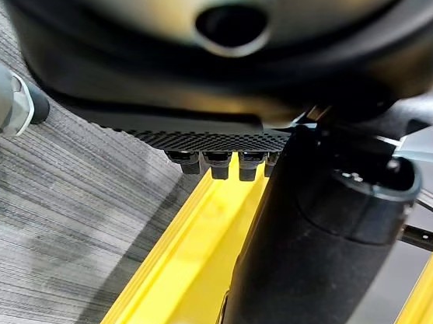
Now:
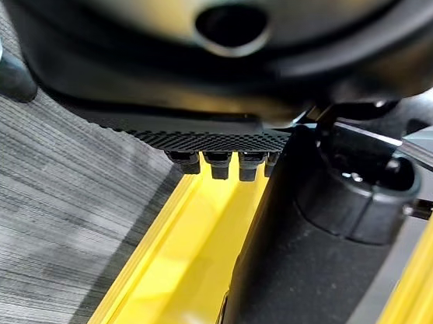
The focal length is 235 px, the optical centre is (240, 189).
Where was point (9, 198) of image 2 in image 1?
[16, 215]
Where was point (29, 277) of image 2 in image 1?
[31, 291]
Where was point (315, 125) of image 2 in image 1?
on the gripper
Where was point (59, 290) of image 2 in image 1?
[59, 303]
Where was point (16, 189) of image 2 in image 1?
[24, 206]
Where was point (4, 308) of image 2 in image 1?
[5, 321]
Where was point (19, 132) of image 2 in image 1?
[29, 152]
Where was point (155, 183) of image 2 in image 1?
[158, 200]
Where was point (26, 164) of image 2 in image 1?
[34, 182]
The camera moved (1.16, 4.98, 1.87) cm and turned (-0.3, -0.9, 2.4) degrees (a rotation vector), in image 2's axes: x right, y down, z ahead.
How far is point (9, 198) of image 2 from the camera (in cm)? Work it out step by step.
In image 1: (16, 215)
Lens distortion: small
Corrected for the turn = (16, 215) rotated by (0.3, 0.9, -2.4) degrees = (24, 223)
Shift in y = 223 − 198 = 25 px
Pixels from centre = 223 − 189 = 34 px
Depth = (focal length × move down − pixels from centre × move ahead) / shift = (235 × 4.98 − 34 × 1.87) / 25 = (1170.3 − 63.58) / 25 = 1106.72 / 25 = 44.3 cm
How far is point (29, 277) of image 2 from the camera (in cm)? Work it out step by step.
In image 1: (31, 291)
Lens distortion: small
Corrected for the turn = (31, 291) rotated by (0.3, 0.9, -2.4) degrees = (42, 297)
Shift in y = 297 − 277 = 20 px
Pixels from centre = 297 − 189 = 108 px
Depth = (focal length × move down − pixels from centre × move ahead) / shift = (235 × 4.98 − 108 × 1.87) / 20 = (1170.3 − 201.96) / 20 = 968.34 / 20 = 48.4 cm
